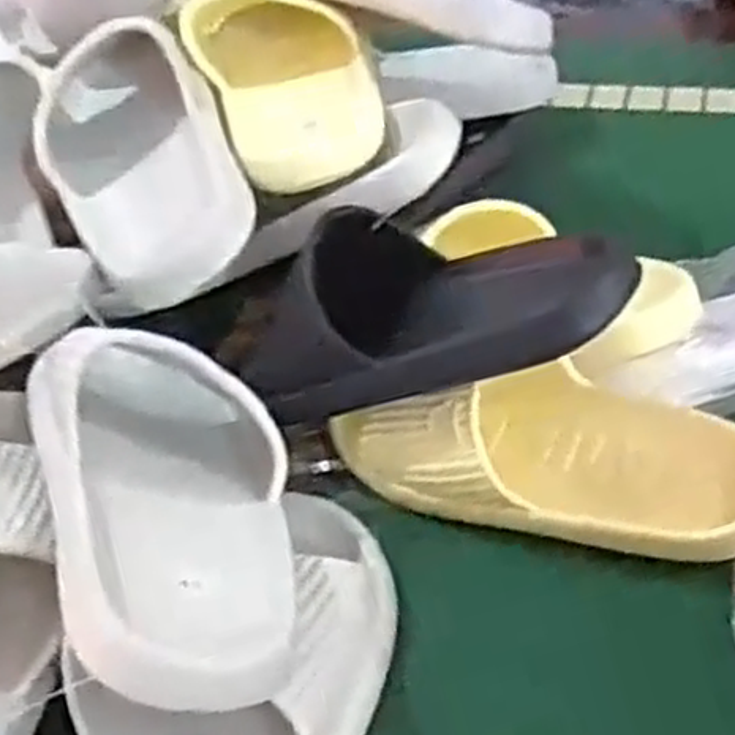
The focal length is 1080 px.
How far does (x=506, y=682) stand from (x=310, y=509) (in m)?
0.14

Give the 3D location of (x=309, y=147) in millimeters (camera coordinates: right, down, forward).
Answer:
(-30, -125, 654)

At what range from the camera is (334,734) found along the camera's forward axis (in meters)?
0.45

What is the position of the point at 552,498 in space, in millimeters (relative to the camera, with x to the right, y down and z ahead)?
(92, 65, 526)

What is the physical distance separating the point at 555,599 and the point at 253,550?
142mm

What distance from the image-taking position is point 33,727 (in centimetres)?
46.1

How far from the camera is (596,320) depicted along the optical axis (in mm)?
481

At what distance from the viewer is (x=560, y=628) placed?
19.26 inches

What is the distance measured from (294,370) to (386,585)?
121 millimetres

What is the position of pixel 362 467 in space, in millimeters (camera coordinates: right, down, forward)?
(-1, 53, 571)

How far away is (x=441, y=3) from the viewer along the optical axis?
0.68 metres

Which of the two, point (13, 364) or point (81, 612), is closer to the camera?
point (81, 612)

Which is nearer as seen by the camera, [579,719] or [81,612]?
[81,612]

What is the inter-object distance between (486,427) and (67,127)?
373 mm

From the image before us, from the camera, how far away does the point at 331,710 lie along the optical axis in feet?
1.47

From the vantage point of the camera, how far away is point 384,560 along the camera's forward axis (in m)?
0.53

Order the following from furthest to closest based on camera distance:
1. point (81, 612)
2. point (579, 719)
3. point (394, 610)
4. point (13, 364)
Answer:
point (13, 364)
point (394, 610)
point (579, 719)
point (81, 612)

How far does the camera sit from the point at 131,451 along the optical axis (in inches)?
20.97

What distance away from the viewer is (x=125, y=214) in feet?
2.08

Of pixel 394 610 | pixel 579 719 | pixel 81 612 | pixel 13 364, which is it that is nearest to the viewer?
pixel 81 612

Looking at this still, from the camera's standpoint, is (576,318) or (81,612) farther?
(576,318)

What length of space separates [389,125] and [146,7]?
0.613ft

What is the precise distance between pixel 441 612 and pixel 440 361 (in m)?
0.12
